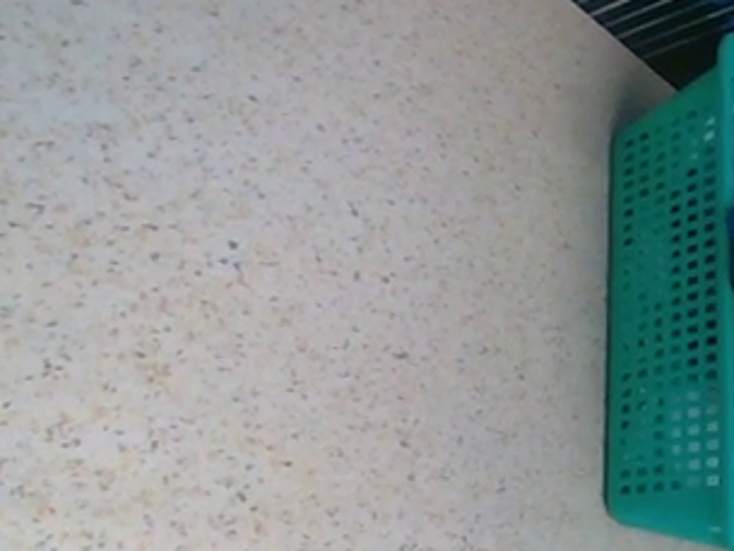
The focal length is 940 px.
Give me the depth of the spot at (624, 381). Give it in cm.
58.9 cm
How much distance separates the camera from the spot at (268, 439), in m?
0.403 m
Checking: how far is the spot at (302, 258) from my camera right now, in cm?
43.8 cm
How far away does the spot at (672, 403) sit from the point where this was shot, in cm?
54.4 cm
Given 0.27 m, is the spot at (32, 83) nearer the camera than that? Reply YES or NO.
NO
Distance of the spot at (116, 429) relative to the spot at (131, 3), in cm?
16.8 cm
